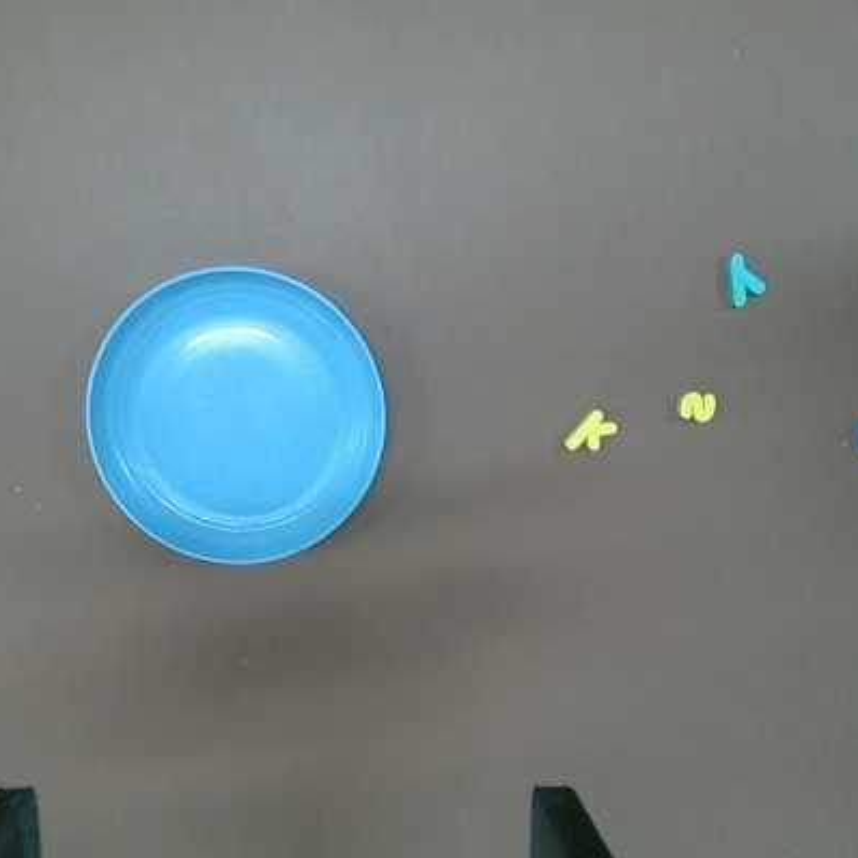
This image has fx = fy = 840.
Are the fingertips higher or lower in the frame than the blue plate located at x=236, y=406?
In the frame, the fingertips appear lower than the blue plate located at x=236, y=406.
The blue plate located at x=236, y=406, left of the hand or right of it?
Left, I think.
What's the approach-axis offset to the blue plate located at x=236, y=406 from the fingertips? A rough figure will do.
Around 41 cm forward.
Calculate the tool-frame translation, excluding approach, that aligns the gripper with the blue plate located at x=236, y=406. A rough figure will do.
You'd move 6 cm left and 8 cm up.
